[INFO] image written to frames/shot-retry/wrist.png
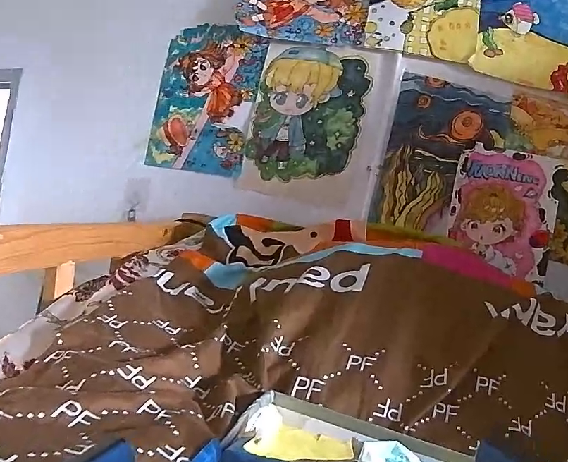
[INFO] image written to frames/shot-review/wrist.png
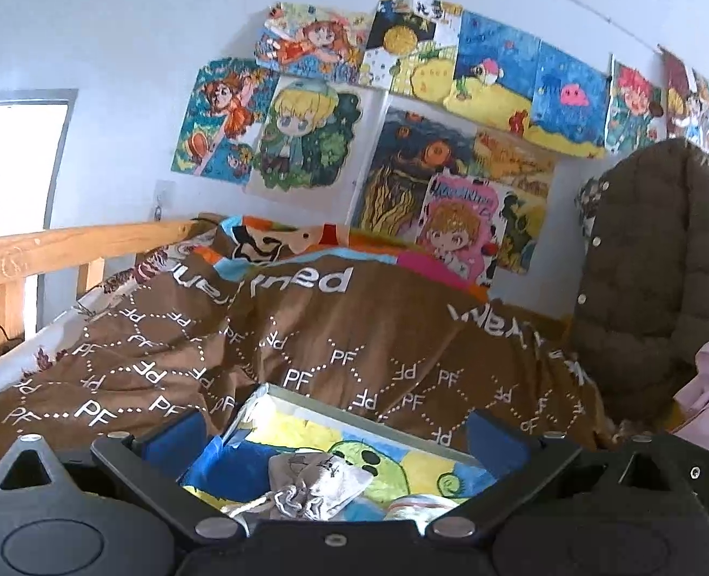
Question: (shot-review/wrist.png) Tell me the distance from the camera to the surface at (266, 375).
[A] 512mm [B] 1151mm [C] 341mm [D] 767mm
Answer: [A] 512mm

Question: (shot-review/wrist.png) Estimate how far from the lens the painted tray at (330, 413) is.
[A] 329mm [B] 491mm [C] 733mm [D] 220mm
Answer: [B] 491mm

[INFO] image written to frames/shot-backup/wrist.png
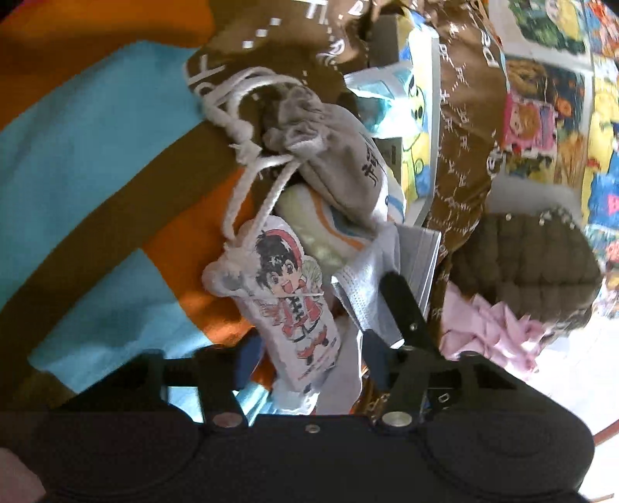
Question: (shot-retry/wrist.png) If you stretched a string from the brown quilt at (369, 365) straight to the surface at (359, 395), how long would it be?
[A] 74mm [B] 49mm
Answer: [B] 49mm

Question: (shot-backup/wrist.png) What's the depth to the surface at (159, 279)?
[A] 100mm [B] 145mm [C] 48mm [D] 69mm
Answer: [A] 100mm

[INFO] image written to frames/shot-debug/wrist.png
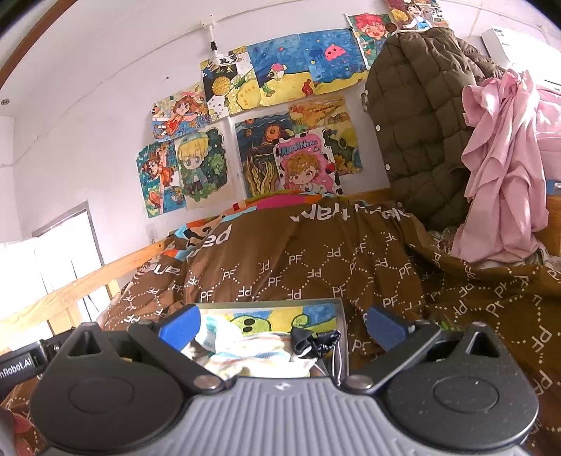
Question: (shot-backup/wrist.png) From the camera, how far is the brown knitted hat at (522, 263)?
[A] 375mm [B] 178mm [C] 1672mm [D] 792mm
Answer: [D] 792mm

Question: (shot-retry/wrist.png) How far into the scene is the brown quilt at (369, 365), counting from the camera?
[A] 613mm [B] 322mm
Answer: [A] 613mm

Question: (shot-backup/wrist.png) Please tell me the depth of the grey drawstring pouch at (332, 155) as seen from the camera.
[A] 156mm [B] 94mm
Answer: [A] 156mm

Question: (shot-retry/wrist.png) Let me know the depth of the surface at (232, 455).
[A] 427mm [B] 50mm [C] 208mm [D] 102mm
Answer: [A] 427mm

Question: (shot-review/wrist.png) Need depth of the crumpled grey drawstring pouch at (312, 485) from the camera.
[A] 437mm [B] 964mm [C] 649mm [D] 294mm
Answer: [D] 294mm

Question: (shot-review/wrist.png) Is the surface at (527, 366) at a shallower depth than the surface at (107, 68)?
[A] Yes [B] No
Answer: [A] Yes

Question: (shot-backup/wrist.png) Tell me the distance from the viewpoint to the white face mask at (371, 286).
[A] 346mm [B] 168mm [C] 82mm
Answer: [B] 168mm

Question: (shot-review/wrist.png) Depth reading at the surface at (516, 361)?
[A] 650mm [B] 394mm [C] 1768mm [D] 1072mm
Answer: [A] 650mm

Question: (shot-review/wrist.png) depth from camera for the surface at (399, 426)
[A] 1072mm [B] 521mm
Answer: [B] 521mm

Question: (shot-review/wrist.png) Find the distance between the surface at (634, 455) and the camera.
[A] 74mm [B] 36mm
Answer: [A] 74mm

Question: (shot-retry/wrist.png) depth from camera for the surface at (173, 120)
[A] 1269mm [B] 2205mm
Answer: [A] 1269mm

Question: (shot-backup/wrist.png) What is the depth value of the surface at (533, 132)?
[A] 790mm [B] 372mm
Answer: [A] 790mm

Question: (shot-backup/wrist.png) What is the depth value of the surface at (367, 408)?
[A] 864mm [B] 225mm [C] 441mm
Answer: [C] 441mm

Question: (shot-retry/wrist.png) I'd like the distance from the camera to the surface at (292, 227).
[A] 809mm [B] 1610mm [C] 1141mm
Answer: [C] 1141mm

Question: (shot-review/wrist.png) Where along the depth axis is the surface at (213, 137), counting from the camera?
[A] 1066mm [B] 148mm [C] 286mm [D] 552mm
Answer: [A] 1066mm

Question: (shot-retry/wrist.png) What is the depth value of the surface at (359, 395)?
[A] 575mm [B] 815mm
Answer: [A] 575mm

